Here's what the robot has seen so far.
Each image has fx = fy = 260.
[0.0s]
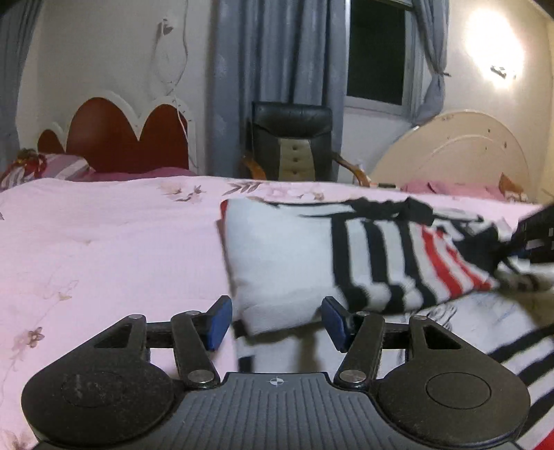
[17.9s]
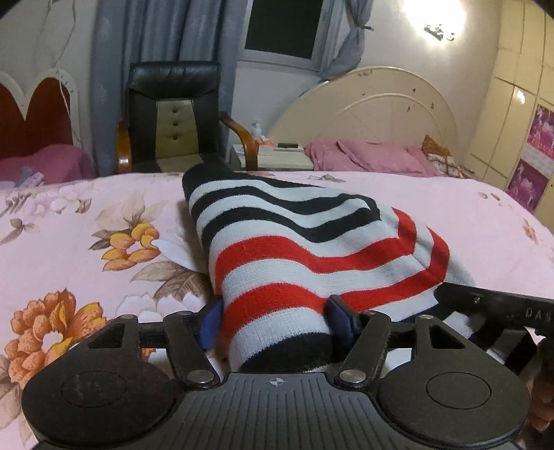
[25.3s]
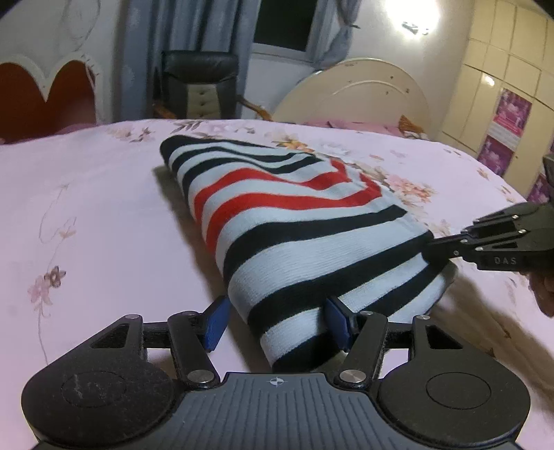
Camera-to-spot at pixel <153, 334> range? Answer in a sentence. From the viewpoint of this photo, the spot at pixel <153, 334> is 0.09 m away.
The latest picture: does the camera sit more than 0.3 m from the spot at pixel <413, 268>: no
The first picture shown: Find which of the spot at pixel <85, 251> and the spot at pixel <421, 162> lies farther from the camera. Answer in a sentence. Seen from the camera, of the spot at pixel <85, 251> and the spot at pixel <421, 162> the further one is the spot at pixel <421, 162>.
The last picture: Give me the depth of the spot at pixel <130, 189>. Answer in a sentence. The spot at pixel <130, 189> appears at a camera distance of 0.25 m.
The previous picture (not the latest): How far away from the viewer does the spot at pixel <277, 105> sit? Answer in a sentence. The spot at pixel <277, 105> is at a depth of 1.46 m.
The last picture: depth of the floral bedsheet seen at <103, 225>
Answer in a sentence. The floral bedsheet seen at <103, 225> has a depth from the camera of 0.20 m.
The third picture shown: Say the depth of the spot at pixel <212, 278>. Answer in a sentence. From the look of it, the spot at pixel <212, 278> is 0.20 m from the camera.
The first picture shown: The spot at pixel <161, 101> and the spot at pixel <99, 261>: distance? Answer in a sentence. The spot at pixel <161, 101> and the spot at pixel <99, 261> are 1.52 m apart.
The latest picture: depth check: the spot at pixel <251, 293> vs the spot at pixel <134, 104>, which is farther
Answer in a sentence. Of the pair the spot at pixel <251, 293> and the spot at pixel <134, 104>, the one farther out is the spot at pixel <134, 104>.
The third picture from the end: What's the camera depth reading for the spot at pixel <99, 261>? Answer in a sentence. The distance between the lens and the spot at pixel <99, 261> is 0.22 m.
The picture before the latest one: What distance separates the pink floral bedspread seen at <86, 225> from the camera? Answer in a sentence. In camera coordinates, the pink floral bedspread seen at <86, 225> has a depth of 0.22 m.
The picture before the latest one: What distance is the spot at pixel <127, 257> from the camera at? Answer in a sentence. The spot at pixel <127, 257> sits 0.20 m from the camera.
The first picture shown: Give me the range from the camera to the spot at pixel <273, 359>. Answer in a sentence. The spot at pixel <273, 359> sits 0.16 m from the camera.
